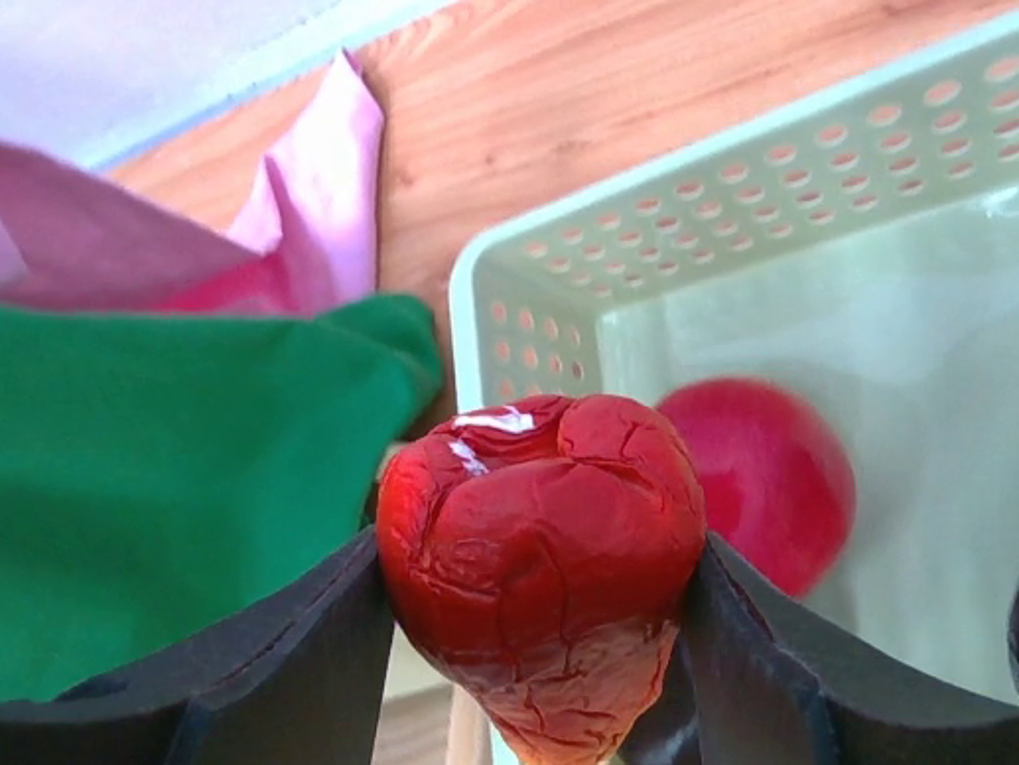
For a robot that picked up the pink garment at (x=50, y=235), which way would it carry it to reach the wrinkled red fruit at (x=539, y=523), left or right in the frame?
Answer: right
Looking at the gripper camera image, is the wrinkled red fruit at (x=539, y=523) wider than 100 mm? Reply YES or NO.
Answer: NO
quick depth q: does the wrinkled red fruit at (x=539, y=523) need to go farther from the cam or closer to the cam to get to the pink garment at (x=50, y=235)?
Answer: farther
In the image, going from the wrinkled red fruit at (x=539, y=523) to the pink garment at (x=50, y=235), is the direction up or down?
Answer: up
